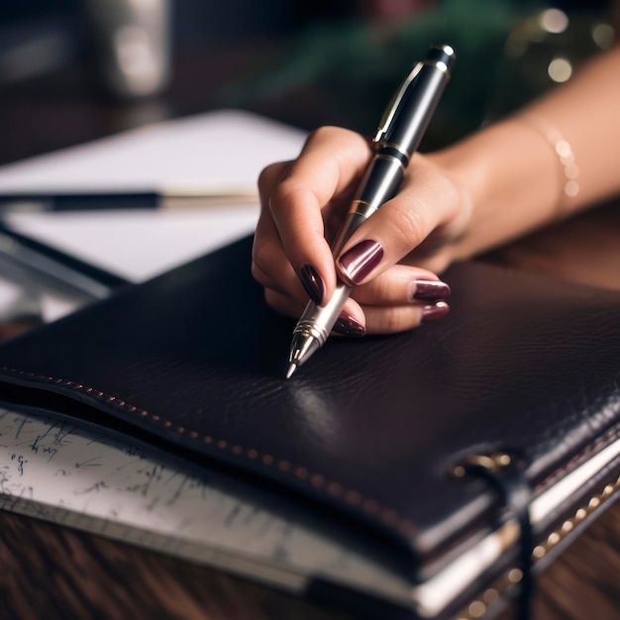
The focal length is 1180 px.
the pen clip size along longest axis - 0.03 metres
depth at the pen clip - 0.44 metres
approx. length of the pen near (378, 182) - 0.13 metres
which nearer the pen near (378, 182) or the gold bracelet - the pen
